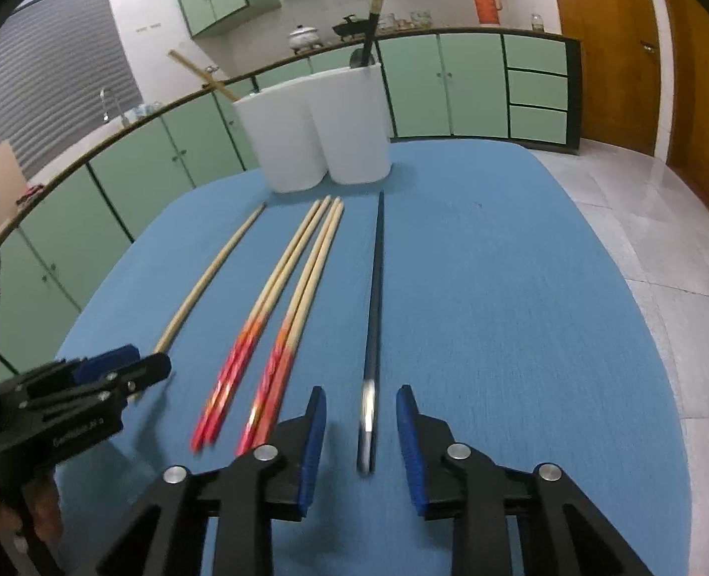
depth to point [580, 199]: 107.2 centimeters
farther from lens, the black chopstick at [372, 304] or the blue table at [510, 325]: the black chopstick
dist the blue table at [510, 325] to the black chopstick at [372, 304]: 7.7 centimeters
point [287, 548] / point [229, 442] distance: 6.2 centimeters
